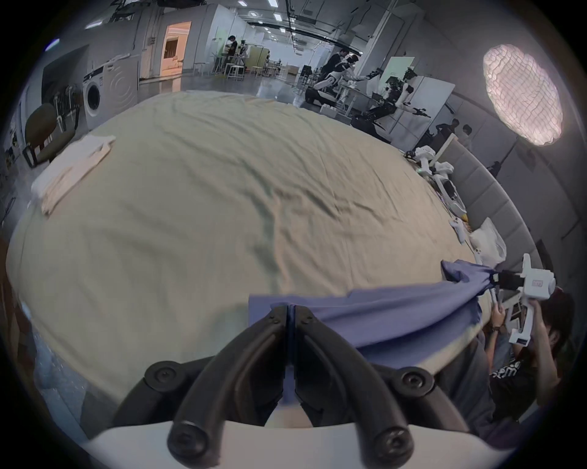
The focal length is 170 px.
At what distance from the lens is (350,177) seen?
419 mm

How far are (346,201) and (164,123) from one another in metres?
0.556

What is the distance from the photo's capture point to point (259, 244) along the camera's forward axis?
22.7 cm

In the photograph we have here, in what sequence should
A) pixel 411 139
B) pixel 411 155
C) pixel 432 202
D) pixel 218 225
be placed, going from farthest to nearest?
pixel 411 139, pixel 411 155, pixel 432 202, pixel 218 225

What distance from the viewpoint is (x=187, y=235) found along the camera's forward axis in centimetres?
20.0

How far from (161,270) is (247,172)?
8.85 inches

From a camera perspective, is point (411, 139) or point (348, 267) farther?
point (411, 139)

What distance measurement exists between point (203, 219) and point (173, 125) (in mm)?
382

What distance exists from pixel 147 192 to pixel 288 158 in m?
0.303

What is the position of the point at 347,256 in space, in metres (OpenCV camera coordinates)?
(0.084, 0.034, 0.264)

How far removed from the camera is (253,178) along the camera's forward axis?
29.9cm

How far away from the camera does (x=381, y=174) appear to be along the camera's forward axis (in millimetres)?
520

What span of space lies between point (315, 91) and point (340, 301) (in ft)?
13.301

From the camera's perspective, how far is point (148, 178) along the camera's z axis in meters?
0.227

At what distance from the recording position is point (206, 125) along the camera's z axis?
1.247 feet

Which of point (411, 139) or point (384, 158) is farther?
point (411, 139)

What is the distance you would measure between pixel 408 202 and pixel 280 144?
0.432 meters

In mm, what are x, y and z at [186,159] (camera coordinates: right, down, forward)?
(-214, -150, 279)

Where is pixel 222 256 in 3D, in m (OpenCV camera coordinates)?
(-0.088, 0.027, 0.201)

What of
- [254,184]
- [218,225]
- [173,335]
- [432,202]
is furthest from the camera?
[432,202]

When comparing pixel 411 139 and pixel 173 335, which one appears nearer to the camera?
pixel 173 335

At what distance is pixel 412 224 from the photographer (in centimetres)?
40.6

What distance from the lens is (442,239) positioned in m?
0.444
